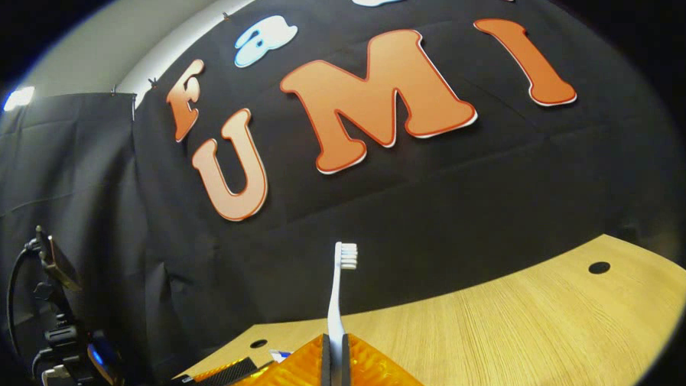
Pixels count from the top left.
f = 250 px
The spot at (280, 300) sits 25.7 inches from the camera.
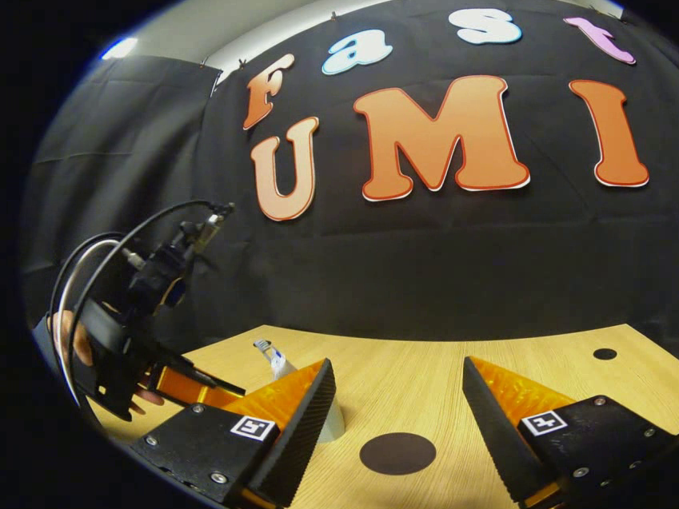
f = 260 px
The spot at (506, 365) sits 14.2 inches from the camera.
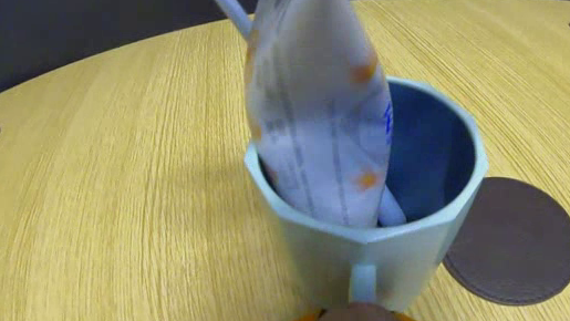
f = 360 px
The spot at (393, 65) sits 15.0 inches from the camera.
